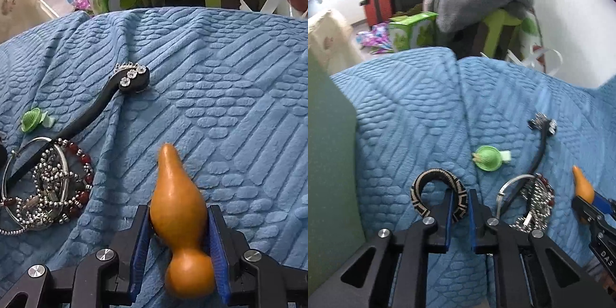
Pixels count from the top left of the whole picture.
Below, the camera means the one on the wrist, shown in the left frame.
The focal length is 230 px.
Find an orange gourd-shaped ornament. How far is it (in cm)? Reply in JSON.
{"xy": [177, 202], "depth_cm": 10.5}
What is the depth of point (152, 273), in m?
0.115
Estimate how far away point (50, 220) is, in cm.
12.5
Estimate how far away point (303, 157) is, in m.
0.136
